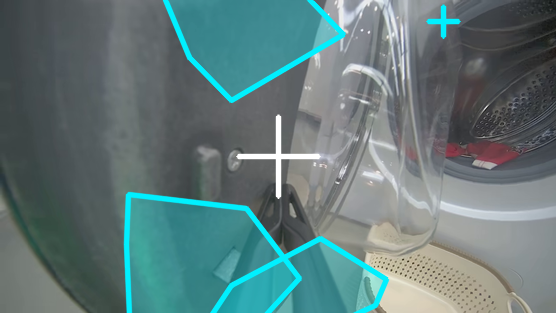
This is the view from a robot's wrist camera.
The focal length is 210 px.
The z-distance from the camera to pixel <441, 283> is 0.509 m.
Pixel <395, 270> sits 0.550 m from the camera.
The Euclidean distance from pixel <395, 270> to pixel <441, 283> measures 0.104 m.
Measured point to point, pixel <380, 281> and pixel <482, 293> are 0.211 m apart.
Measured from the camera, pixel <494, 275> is 0.424 m away.
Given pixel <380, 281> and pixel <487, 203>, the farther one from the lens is pixel <380, 281>.
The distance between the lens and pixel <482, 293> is 0.443 m.
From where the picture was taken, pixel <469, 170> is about 0.414 m away.
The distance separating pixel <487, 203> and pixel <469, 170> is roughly 0.079 m.
